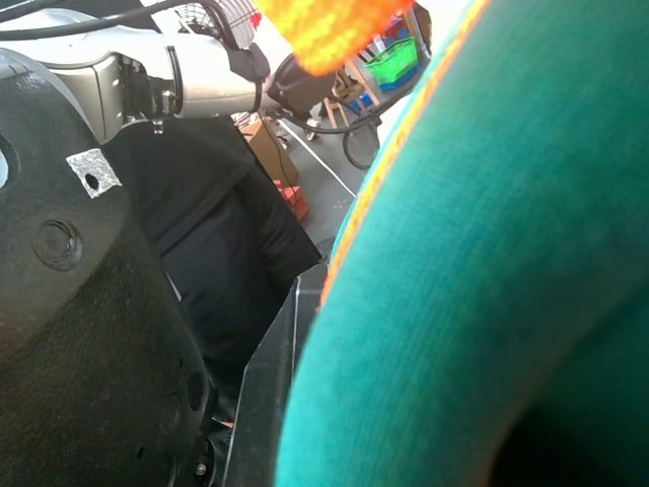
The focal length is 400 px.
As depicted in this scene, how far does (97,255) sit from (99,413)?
7.6cm

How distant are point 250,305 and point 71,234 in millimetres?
444

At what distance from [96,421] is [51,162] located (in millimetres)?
125

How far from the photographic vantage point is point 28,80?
0.644 feet

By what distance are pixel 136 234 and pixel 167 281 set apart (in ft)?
0.138

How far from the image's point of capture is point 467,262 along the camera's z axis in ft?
0.162

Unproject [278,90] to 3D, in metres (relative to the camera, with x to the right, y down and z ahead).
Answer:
(-0.038, -0.140, 0.366)

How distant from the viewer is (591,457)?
5.9 centimetres

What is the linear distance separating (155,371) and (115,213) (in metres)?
0.093

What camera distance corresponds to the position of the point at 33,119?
19.0 cm

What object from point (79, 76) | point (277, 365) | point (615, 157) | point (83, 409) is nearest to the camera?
point (615, 157)

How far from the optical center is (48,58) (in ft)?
0.798

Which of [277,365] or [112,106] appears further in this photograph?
[112,106]

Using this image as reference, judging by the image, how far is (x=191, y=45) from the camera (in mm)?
318

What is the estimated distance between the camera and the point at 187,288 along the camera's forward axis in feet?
1.861

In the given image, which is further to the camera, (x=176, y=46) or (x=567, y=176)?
(x=176, y=46)

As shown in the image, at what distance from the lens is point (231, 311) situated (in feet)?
1.975

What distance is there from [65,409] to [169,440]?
7.8 cm

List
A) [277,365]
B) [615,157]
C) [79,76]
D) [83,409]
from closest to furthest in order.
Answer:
[615,157]
[277,365]
[83,409]
[79,76]

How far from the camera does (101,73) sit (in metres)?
0.263

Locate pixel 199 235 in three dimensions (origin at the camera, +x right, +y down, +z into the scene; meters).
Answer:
(-0.168, -0.010, 0.559)

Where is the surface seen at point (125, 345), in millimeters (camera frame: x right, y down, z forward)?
(-102, 54, 208)

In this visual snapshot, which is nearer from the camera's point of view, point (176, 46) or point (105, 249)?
point (105, 249)
